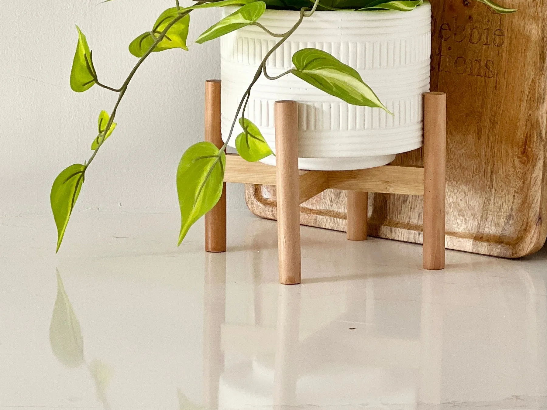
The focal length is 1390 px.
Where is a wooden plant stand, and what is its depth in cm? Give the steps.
Pixel: (335, 180)
Edge pixels: (224, 178), (443, 189)
Apparent size = √((443 - 224)² + (189 - 178)²) = 219 px
Physical size ≈ 17.3 cm
Distance = focal length × physical size / apparent size = 1390 × 17.3 / 219 = 109.8 cm
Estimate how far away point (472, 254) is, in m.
1.149
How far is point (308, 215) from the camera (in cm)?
121.6
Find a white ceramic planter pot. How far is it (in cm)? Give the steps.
Pixel: (322, 112)
Edge pixels: (222, 81), (427, 85)
Apparent size = √((427 - 222)² + (85 - 81)²) = 205 px
Physical size ≈ 15.6 cm
Distance = focal length × physical size / apparent size = 1390 × 15.6 / 205 = 105.8 cm
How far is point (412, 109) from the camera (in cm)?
107.8
